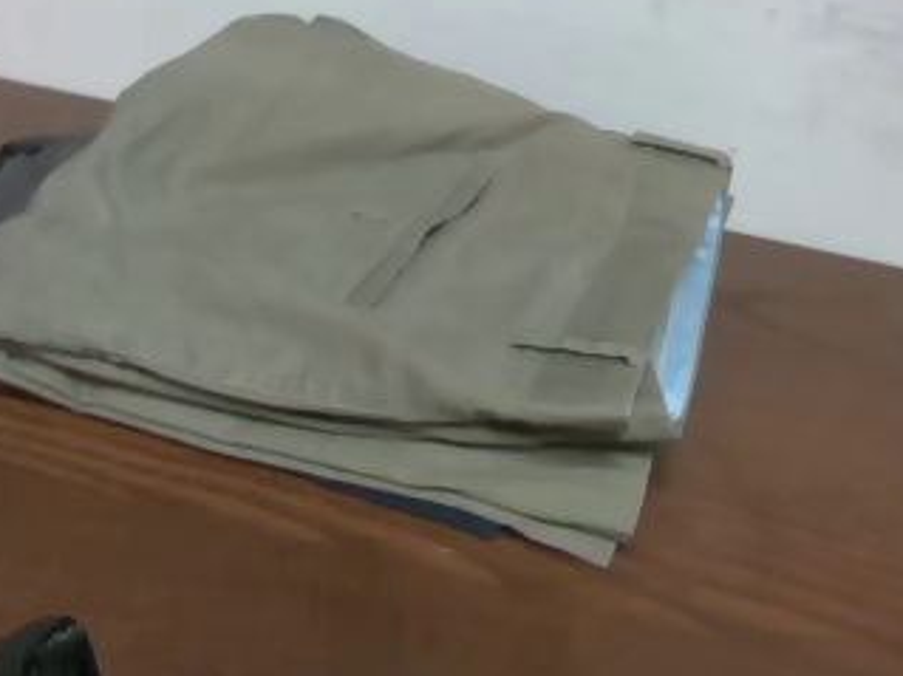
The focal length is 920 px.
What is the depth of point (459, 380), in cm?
32.3
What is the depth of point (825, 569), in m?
0.35
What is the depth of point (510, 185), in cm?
43.2
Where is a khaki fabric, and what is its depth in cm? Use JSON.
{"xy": [332, 278], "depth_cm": 36.3}
